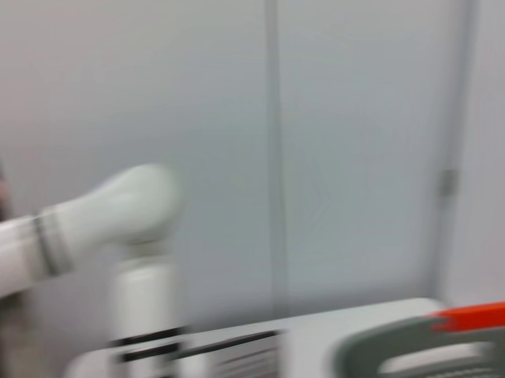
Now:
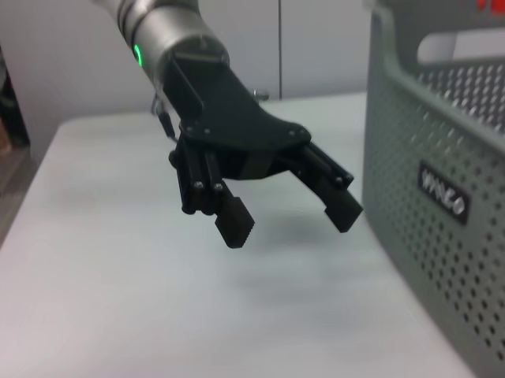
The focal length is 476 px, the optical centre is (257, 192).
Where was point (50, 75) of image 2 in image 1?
[64, 318]
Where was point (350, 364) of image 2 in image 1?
out of view
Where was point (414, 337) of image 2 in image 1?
out of view
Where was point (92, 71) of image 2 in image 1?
[102, 310]
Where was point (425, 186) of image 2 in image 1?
out of view
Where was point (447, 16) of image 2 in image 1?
[410, 346]
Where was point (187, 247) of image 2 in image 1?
out of view
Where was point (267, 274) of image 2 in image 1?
out of view
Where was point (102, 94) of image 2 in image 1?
[111, 327]
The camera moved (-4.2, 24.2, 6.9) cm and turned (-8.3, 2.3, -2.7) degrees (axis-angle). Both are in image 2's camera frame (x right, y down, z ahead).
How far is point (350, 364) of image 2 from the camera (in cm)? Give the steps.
Same point in image 1: out of view, so can't triangulate
Estimated depth ≈ 31.2 cm
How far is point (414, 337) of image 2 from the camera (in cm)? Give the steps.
Same point in image 1: out of view, so can't triangulate
Estimated depth ≈ 32.9 cm
